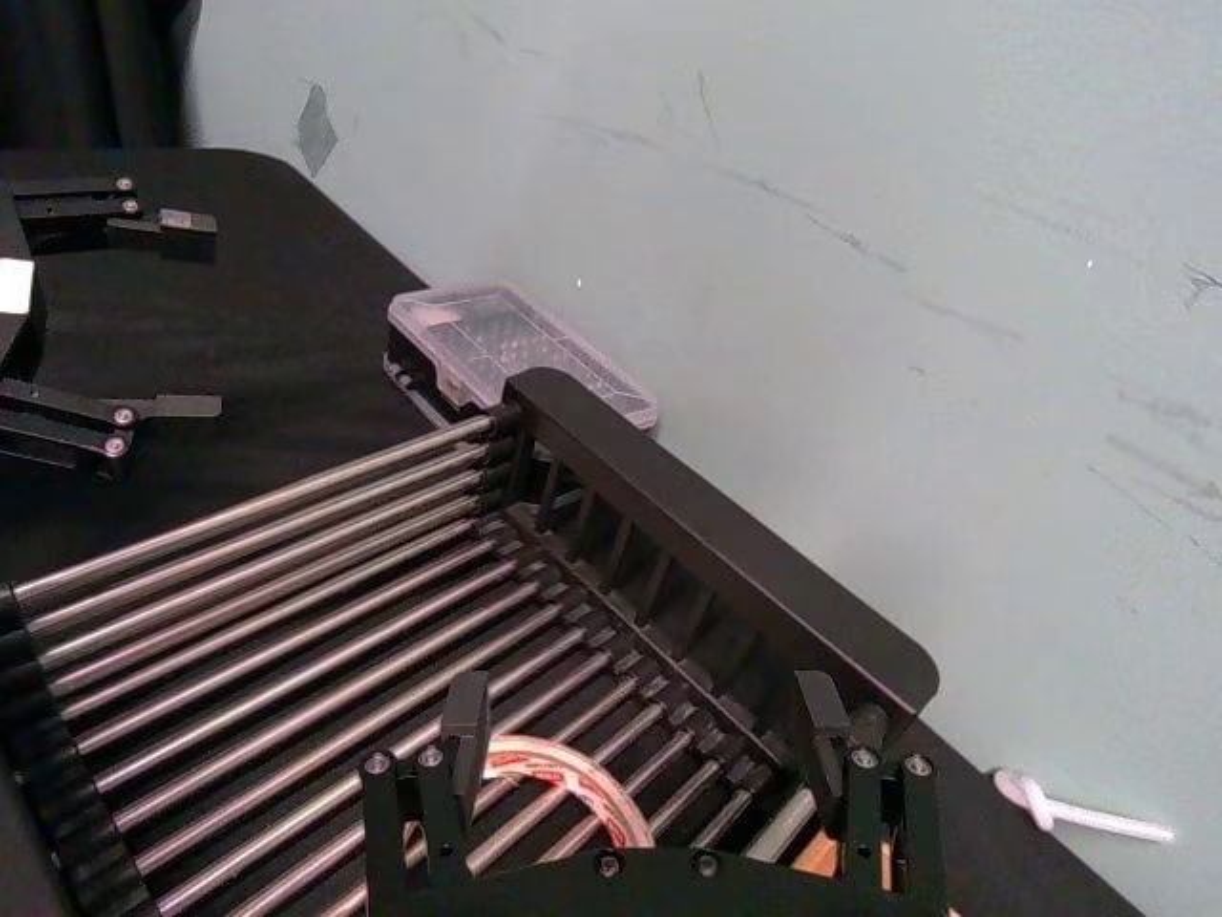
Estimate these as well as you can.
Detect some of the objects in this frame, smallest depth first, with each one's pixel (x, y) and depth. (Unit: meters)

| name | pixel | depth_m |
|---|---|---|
| orange object | [820, 856] | 0.249 |
| black metal roller rack | [189, 715] | 0.272 |
| white plastic hook | [1020, 789] | 0.331 |
| clear plastic box | [474, 339] | 0.438 |

